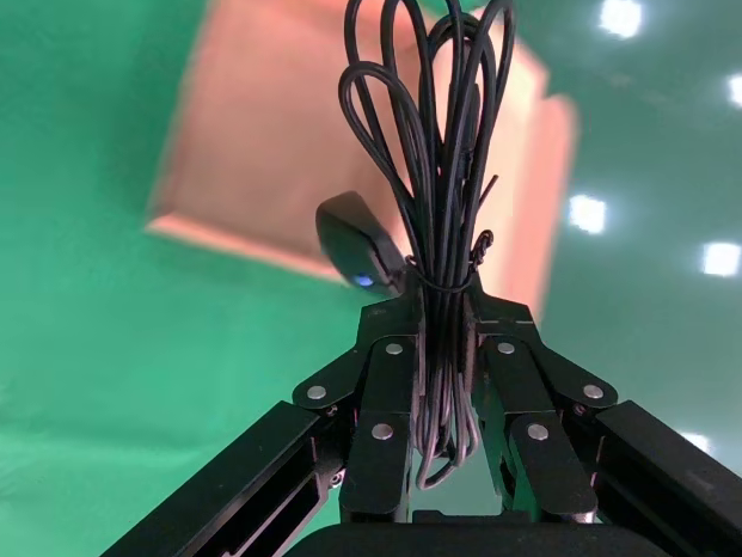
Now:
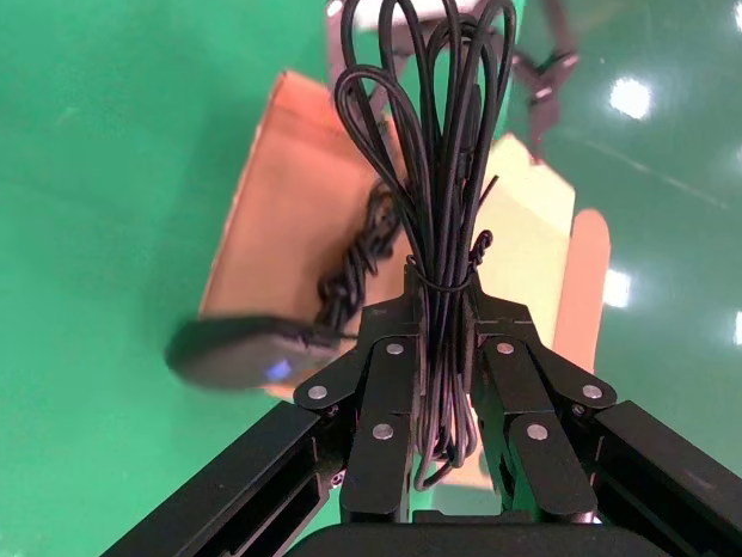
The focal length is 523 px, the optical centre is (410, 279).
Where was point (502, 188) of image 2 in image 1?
hidden
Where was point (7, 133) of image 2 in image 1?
out of view
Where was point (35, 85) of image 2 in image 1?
out of view
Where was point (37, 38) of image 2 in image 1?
out of view
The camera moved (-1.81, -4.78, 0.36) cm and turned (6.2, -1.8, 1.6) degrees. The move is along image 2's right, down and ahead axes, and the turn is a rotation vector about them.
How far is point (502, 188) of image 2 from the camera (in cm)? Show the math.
Same point in image 1: hidden, so can't triangulate
Depth by eye ≈ 50.7 cm
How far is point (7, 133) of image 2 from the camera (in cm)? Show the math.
Same point in image 1: out of view, so can't triangulate
Depth by eye ≈ 35.4 cm
